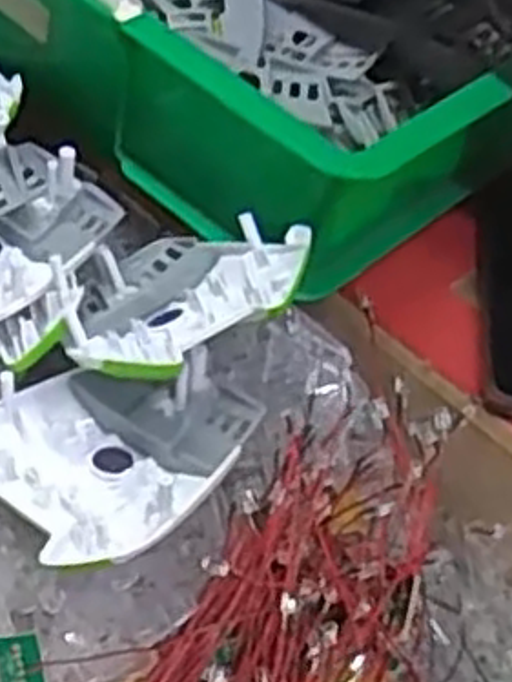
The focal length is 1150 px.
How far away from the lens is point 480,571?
516mm

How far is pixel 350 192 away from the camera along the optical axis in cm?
49.9

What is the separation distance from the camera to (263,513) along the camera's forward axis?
17.07 inches

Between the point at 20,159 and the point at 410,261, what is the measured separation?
0.18m

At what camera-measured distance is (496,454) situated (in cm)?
49.4

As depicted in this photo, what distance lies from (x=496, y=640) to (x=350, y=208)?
197 millimetres

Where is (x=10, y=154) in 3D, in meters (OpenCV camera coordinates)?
(-0.107, -0.081, 0.501)

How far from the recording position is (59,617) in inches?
15.88

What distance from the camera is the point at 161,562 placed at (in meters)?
0.42

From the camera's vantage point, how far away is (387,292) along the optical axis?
1.714 ft

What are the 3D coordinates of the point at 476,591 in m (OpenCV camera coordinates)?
(0.097, 0.112, 0.515)

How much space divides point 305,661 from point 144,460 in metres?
0.10

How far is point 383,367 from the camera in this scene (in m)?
0.51

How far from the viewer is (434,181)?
0.56 m

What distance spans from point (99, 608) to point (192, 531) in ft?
0.15

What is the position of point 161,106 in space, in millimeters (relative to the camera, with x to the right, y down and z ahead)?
(-46, -112, 564)
